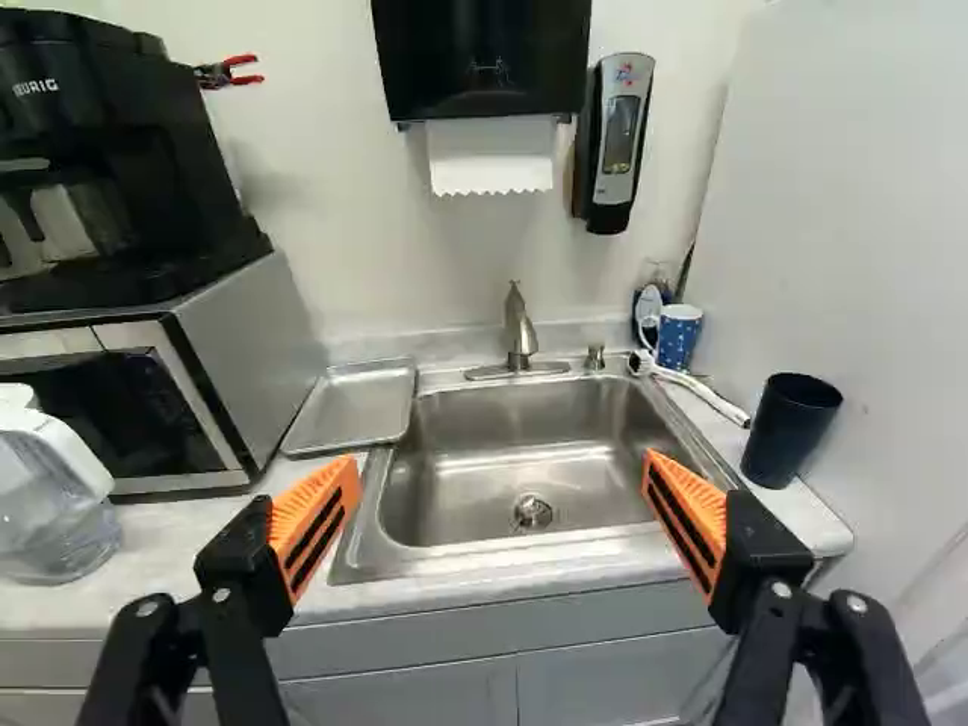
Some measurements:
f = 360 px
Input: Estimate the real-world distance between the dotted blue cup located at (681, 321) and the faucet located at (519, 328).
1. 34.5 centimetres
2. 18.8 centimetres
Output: 1
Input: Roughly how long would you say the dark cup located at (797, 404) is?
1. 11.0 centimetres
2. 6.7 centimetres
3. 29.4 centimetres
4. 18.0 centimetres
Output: 4
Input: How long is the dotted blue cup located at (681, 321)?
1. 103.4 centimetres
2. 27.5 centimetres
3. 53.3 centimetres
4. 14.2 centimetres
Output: 4
